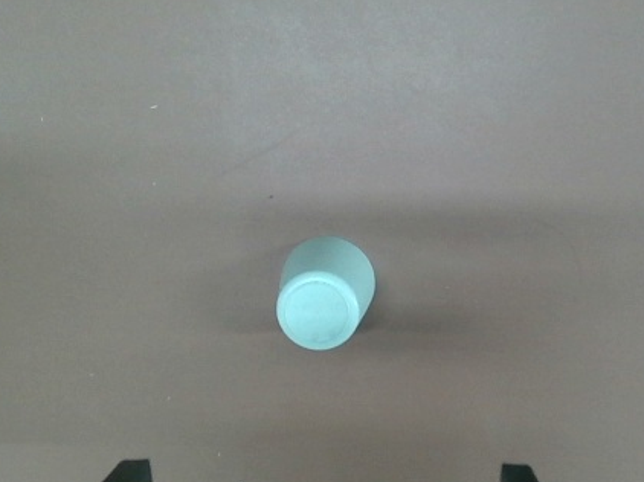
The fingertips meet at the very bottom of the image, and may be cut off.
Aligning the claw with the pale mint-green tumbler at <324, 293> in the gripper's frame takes 2 cm left and 1 cm up.
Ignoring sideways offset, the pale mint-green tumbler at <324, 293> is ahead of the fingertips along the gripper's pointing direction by 24 cm.
